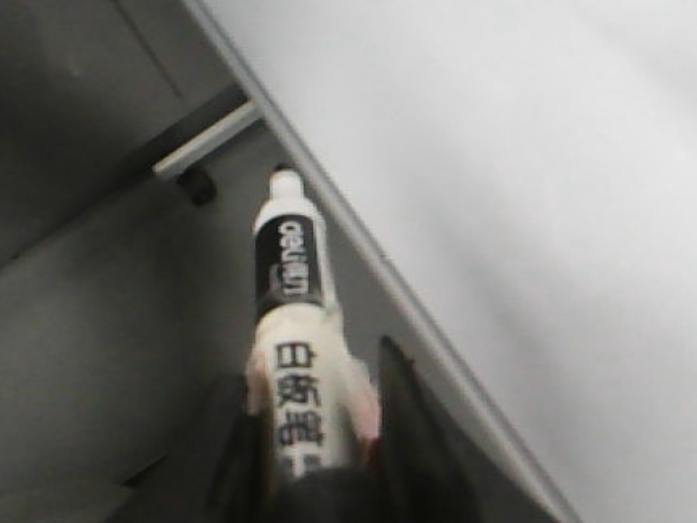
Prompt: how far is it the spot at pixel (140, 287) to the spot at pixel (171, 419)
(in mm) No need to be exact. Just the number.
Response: 224

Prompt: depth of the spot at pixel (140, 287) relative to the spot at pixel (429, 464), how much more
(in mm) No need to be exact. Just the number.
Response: 1181

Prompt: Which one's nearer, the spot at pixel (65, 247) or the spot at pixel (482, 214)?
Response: spot at pixel (482, 214)

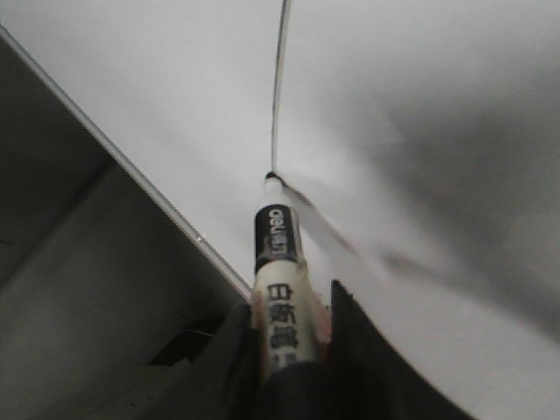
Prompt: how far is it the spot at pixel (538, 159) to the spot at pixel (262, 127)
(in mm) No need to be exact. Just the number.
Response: 103

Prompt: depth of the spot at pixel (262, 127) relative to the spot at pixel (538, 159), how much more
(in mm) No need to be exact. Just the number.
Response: 81

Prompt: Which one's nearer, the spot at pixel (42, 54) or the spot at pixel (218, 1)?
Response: spot at pixel (218, 1)

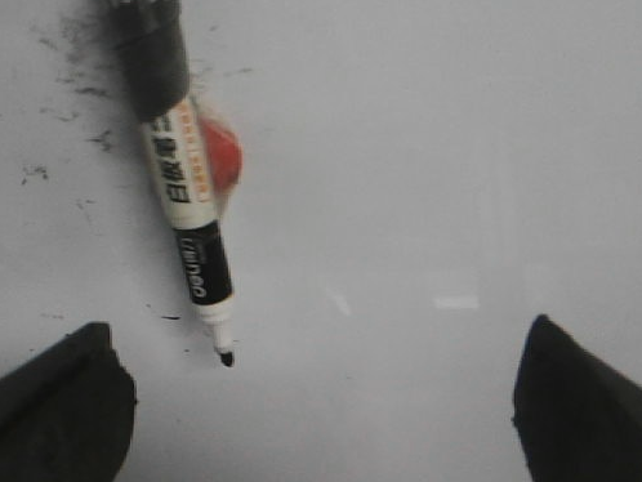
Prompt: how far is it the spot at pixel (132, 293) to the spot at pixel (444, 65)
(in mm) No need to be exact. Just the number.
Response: 144

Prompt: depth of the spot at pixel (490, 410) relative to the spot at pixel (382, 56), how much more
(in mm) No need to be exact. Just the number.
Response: 79

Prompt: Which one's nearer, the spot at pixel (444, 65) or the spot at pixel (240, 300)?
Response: spot at pixel (444, 65)

